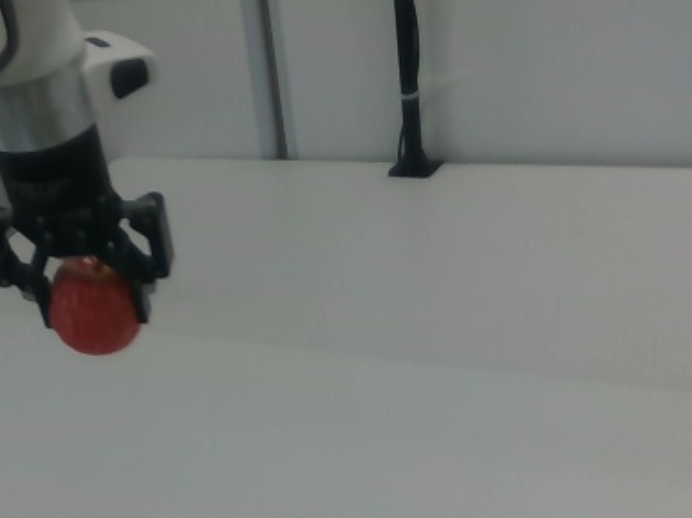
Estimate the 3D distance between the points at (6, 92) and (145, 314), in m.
0.218
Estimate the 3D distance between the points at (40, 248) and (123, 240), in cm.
6.2
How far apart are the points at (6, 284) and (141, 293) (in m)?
0.104
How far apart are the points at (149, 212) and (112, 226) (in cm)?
3.1
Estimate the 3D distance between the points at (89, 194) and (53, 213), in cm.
2.8
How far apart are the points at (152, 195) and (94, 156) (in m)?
0.058
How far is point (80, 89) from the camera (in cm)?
71.0
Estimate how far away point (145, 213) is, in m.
0.776
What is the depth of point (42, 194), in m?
0.746
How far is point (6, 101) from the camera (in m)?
0.694
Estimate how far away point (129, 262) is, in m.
0.809
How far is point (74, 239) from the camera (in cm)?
80.1
